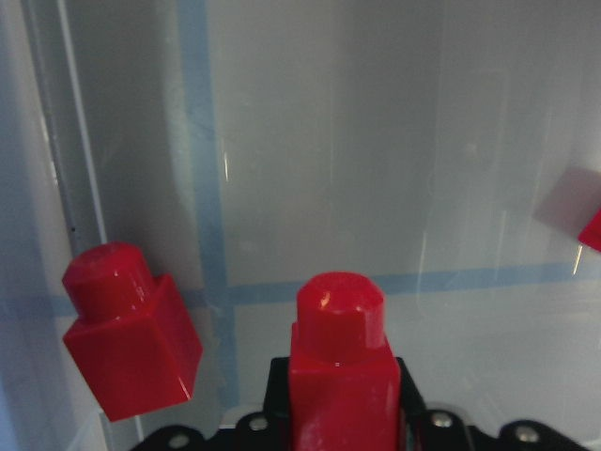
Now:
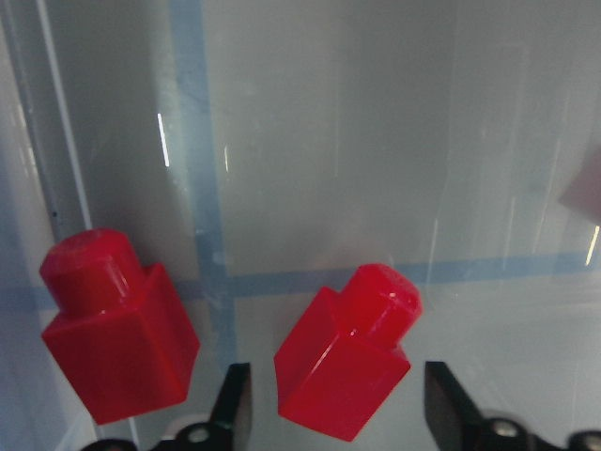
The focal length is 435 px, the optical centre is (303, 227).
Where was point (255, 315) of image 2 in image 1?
[257, 322]
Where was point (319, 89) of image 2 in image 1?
[314, 114]
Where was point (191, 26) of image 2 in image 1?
[197, 59]
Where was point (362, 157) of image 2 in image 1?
[355, 175]
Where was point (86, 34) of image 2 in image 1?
[103, 67]
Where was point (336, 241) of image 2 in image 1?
[332, 252]
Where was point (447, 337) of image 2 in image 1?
[439, 344]
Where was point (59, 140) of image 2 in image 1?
[78, 161]
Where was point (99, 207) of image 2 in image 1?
[113, 222]
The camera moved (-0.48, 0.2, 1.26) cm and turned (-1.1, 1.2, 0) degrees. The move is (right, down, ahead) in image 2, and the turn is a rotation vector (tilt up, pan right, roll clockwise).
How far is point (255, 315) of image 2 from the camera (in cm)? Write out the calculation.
Same point in image 1: (257, 322)
Lens distortion: small
With the camera's turn undone = (257, 322) rotated by (1.1, -1.2, 0) degrees = (248, 314)
Parallax in x = 248 − 255 = -7 px, too small to triangulate
Estimated depth ≈ 17.6 cm
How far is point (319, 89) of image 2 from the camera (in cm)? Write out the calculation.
Same point in image 1: (314, 114)
Lens distortion: small
With the camera's turn undone = (314, 114) rotated by (1.1, -1.2, 0) degrees = (305, 105)
Parallax in y = 105 − 89 = 16 px
Pixels from centre = 105 − 227 = -122 px
Depth = (focal length × move down − pixels from centre × move ahead) ÷ parallax = (435 × 0.2 − (-122) × 1.26) ÷ 16 = (87 − (-153.72)) ÷ 16 = 240.72 ÷ 16 = 15.0 cm
